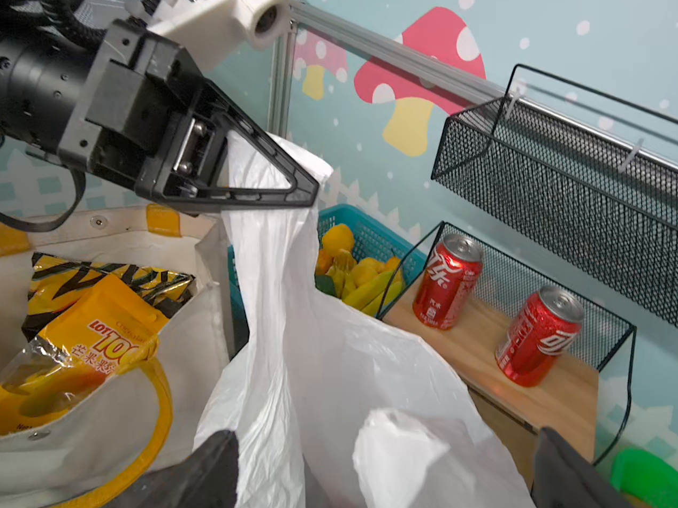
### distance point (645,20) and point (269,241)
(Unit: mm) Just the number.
511

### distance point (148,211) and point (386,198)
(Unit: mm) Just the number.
439

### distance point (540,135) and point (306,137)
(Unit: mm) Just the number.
563

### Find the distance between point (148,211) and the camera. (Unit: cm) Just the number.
48.0

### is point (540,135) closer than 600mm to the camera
Yes

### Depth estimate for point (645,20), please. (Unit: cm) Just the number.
38.5

